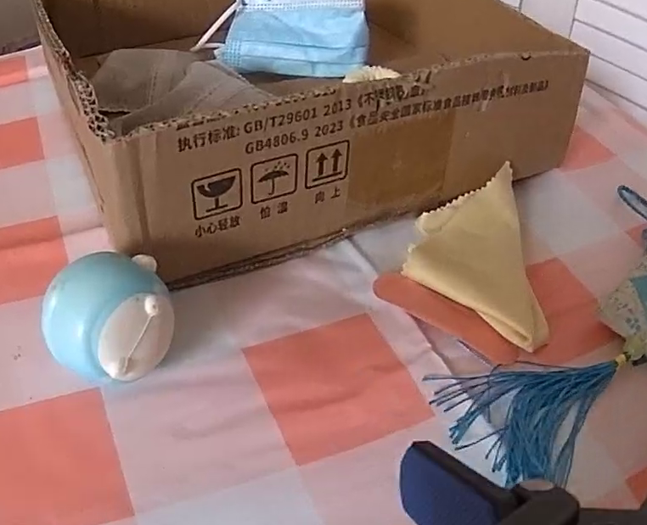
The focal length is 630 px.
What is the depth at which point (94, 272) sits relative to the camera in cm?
20.2

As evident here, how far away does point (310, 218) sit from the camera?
0.272 meters

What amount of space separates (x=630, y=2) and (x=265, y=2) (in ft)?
1.024

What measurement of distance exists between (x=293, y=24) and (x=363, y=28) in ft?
0.145

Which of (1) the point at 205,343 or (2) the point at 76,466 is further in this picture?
(1) the point at 205,343

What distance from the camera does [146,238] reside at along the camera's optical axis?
233mm

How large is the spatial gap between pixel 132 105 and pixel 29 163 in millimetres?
68

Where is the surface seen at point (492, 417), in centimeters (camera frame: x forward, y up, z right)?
(22.4, -5.6, 6.4)

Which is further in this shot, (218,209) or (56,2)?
(56,2)

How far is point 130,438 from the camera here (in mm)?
205

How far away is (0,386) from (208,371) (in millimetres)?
80

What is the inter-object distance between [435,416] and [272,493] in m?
0.066

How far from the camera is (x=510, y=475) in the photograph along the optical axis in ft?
0.669

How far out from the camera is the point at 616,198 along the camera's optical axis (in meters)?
0.344

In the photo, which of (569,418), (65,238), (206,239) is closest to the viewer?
(569,418)

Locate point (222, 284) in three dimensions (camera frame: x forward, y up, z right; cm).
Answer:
(26.5, -0.9, -4.3)

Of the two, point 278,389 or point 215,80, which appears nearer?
point 278,389

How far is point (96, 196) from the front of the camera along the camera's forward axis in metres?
0.286

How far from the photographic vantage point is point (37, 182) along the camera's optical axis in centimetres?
31.0

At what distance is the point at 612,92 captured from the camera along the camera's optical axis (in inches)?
19.97

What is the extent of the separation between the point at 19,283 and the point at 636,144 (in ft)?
1.277

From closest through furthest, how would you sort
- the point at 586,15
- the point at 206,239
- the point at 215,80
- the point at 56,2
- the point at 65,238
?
1. the point at 206,239
2. the point at 65,238
3. the point at 215,80
4. the point at 56,2
5. the point at 586,15

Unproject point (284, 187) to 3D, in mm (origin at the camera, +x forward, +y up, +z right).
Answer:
(253, 30, -15)
